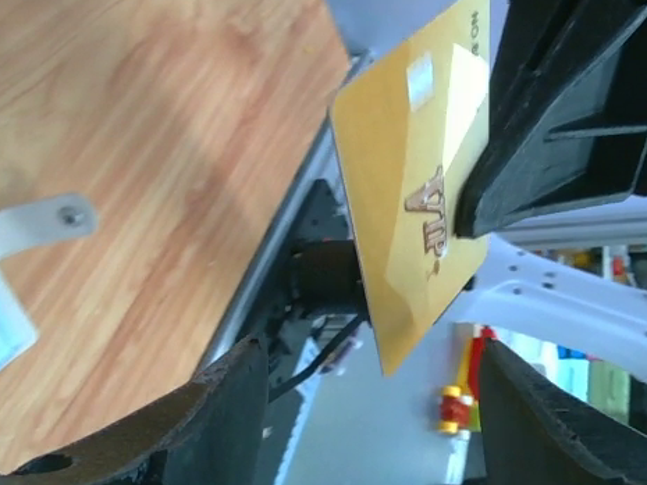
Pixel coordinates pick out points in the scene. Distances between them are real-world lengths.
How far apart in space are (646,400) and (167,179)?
161.44 inches

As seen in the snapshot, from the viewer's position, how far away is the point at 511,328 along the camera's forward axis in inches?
16.92

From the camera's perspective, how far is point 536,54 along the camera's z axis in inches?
6.47

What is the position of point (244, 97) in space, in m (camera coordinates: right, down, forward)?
(-0.060, -0.111, 0.479)

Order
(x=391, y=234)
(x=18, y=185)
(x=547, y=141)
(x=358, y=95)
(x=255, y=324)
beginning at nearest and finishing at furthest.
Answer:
(x=358, y=95) → (x=391, y=234) → (x=547, y=141) → (x=18, y=185) → (x=255, y=324)

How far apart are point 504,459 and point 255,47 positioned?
0.44m

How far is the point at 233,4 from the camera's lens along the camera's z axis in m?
0.47

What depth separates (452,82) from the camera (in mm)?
130

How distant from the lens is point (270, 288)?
476 mm

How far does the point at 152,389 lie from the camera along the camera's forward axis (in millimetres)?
372

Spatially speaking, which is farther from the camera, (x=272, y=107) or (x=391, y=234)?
(x=272, y=107)

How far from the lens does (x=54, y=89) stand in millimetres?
332

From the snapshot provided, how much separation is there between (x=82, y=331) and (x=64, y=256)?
4.1 centimetres

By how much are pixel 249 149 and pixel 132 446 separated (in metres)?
0.41

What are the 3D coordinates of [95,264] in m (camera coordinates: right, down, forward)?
(-0.125, 0.013, 0.345)

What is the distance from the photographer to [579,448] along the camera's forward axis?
7.7 centimetres

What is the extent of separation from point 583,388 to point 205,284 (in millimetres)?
4018

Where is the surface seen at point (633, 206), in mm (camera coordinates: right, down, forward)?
(388, -46, 721)

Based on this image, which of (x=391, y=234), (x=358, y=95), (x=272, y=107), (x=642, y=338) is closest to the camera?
(x=358, y=95)

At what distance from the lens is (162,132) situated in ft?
1.31

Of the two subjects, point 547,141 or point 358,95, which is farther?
point 547,141

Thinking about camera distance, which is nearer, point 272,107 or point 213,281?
point 213,281

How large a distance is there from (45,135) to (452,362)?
68.8cm
